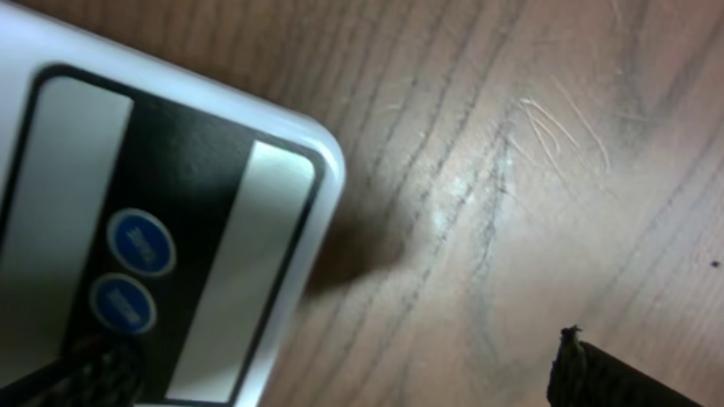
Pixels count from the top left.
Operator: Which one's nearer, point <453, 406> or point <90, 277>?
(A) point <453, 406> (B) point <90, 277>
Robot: B
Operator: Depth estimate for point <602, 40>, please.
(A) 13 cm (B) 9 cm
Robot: A
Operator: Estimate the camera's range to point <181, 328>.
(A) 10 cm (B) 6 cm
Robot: A
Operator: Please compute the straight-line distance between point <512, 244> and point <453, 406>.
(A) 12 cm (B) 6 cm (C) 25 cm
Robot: B
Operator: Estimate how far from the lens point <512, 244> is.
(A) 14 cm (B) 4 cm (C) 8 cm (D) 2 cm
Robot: A
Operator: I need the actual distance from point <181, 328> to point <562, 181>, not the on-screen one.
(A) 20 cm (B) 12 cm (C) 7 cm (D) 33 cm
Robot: B
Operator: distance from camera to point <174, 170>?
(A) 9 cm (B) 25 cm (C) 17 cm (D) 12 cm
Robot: A
